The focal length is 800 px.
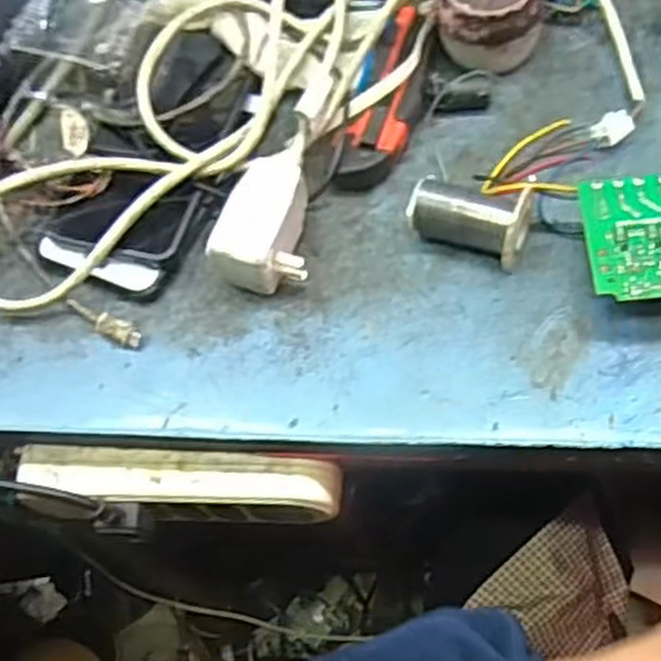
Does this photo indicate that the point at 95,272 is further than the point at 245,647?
No

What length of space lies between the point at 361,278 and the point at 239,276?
6.7 cm

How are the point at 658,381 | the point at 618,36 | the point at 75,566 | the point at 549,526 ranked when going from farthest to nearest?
the point at 75,566 → the point at 549,526 → the point at 618,36 → the point at 658,381

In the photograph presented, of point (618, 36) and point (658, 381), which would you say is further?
point (618, 36)

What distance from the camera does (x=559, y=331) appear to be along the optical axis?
41.6cm

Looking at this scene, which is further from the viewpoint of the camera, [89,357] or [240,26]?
[240,26]

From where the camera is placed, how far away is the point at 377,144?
480 mm

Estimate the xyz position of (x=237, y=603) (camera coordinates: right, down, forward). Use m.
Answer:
(-0.137, 0.403, 1.161)

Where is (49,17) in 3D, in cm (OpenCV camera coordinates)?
(-15.8, -17.7, 51.4)

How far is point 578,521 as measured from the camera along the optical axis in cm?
63.7

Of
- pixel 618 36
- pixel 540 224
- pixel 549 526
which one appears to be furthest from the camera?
pixel 549 526

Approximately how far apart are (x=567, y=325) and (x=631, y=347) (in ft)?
0.116

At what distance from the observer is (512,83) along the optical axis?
20.40 inches

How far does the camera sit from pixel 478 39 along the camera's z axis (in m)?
0.492

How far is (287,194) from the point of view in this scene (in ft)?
1.479

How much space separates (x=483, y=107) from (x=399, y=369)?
0.188 m

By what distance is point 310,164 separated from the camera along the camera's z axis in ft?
1.628

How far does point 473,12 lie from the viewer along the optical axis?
48.4cm

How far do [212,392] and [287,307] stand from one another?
6.3cm

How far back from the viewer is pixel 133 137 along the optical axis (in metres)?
0.497

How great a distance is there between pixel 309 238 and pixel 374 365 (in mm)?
92

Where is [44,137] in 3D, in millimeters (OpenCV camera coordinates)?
(-168, -112, 525)

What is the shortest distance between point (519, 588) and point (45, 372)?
37.1 cm
